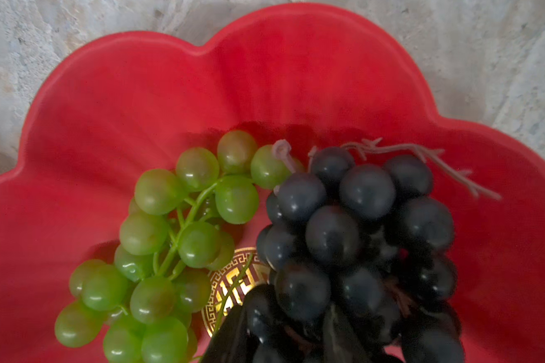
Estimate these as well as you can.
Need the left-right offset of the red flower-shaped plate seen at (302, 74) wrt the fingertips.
right: 0.007 m
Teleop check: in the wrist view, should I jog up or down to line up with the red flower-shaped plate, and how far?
up: 0.065 m
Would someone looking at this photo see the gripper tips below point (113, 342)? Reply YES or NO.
NO
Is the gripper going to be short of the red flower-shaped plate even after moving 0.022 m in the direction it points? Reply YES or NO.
YES
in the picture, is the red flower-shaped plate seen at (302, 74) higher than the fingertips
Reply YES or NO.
YES
